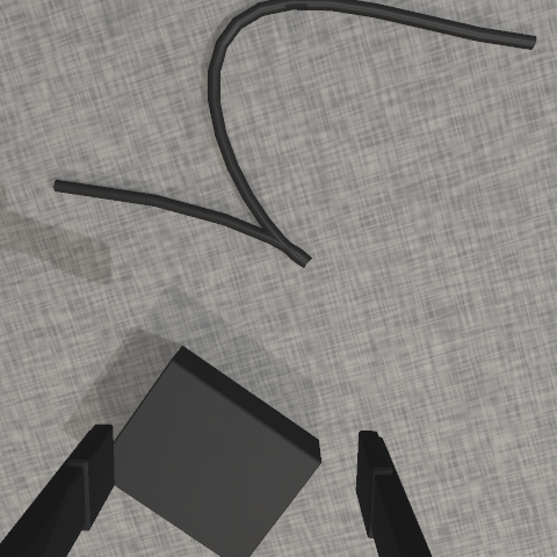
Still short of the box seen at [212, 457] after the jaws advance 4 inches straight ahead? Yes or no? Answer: No.
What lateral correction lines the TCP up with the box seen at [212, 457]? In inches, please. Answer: Left: 0.7 inches.
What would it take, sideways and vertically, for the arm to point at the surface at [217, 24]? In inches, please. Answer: Left: 0.6 inches, then up: 5.6 inches.
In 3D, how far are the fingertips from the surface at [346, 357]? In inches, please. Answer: 4.7 inches.
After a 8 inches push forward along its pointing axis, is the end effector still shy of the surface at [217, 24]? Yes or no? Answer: No.
